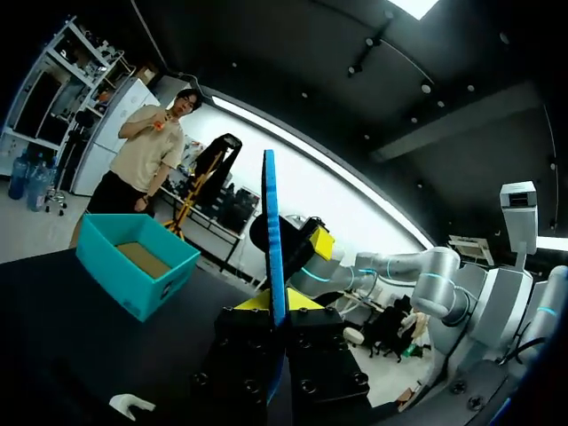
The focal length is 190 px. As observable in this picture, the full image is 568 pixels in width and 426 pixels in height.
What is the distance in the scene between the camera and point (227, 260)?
3112 mm

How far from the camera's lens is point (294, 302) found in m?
0.08

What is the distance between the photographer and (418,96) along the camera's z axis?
146.2 cm

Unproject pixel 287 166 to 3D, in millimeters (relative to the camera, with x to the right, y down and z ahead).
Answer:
(100, -922, 3296)

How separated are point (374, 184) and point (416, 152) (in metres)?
1.02

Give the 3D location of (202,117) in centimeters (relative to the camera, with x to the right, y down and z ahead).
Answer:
(-158.2, -198.8, 311.0)

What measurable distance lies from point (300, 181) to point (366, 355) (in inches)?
131.57

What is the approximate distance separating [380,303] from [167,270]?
4.24 meters

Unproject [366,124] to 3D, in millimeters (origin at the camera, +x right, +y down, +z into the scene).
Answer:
(1420, -1562, 2650)

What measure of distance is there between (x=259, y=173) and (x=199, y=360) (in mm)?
3102

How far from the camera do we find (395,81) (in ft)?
4.93

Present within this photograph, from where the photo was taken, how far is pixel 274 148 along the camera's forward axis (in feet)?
10.76

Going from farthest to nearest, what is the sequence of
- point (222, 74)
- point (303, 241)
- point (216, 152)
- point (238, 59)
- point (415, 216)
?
point (415, 216), point (222, 74), point (238, 59), point (216, 152), point (303, 241)

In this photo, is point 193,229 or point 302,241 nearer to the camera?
point 302,241

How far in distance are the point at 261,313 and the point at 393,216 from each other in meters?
3.96

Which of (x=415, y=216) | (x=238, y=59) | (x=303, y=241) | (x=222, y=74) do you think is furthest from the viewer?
(x=415, y=216)

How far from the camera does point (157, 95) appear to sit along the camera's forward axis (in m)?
2.33

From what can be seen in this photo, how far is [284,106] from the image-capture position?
294.6 centimetres

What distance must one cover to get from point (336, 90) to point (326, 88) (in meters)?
0.18

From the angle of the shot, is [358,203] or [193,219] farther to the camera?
[358,203]

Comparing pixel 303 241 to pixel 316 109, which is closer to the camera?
pixel 303 241

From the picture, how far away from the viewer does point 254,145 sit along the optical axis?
10.591ft

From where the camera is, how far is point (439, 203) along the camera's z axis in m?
3.05
